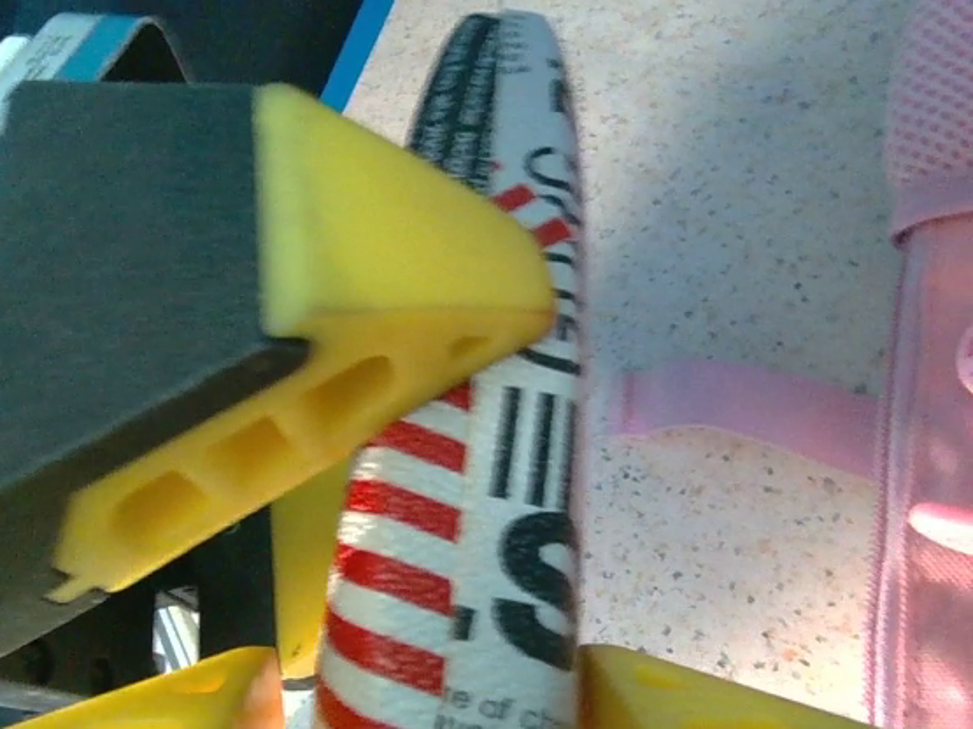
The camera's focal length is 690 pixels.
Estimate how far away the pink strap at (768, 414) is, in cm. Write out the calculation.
Physical span ≈ 8.4 cm
Opposite edges: (621, 389), (873, 432)
Apparent span = √((873 - 621)² + (432 - 389)²) = 256 px
Depth = focal length · physical span / apparent span = 690 · 8.4 / 256 = 22.6 cm
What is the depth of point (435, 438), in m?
0.08
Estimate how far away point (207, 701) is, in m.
0.07
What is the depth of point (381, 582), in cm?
7.8
